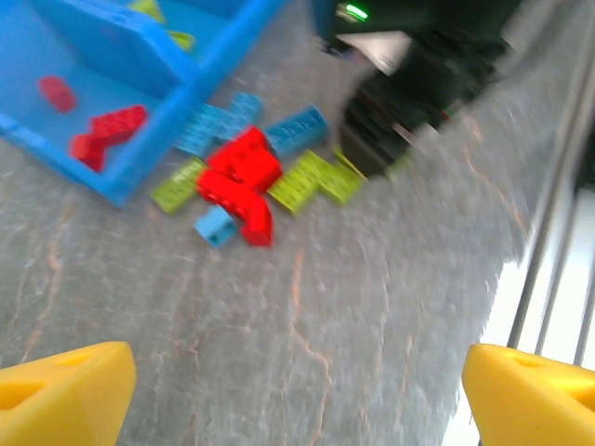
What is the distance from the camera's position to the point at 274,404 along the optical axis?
311 mm

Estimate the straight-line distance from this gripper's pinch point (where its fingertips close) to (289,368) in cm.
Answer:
24.5

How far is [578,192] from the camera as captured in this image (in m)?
0.356

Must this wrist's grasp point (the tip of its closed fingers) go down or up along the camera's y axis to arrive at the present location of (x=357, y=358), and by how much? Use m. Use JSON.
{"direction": "down", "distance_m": 0.083}

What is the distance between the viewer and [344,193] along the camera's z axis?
360mm

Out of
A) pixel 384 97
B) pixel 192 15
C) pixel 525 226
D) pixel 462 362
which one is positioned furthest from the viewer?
pixel 192 15

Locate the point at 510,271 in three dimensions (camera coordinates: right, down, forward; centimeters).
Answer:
(20.0, 4.4, 33.3)

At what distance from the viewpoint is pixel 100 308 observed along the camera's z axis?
359 millimetres

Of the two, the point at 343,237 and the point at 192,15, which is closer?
the point at 343,237

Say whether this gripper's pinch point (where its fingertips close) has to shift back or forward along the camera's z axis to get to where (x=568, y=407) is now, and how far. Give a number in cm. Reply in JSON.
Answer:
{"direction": "back", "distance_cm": 3.2}

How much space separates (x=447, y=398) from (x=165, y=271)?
0.281 metres

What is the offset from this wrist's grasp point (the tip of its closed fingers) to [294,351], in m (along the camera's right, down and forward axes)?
(0.000, 0.079, 0.232)

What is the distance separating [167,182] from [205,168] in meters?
0.043

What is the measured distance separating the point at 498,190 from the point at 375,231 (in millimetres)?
133

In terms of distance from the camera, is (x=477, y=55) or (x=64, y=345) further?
(x=64, y=345)

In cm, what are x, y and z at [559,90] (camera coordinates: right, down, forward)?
(29.6, -14.8, 40.2)

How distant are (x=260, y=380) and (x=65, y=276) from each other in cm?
23.0

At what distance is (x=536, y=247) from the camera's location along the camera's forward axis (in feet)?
1.112

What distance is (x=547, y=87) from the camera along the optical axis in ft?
1.330

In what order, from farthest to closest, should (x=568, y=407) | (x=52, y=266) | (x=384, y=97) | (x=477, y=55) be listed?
(x=52, y=266) → (x=384, y=97) → (x=477, y=55) → (x=568, y=407)

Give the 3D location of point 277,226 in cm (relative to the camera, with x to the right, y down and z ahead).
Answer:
(-1.6, 0.2, 37.3)

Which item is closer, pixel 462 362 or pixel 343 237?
pixel 462 362

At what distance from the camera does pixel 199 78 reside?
39.0 cm

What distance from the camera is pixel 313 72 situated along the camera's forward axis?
0.447 m

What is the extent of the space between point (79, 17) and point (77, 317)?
30.9 cm

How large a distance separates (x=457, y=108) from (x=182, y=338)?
12.09 inches

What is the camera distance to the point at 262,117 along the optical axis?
0.427m
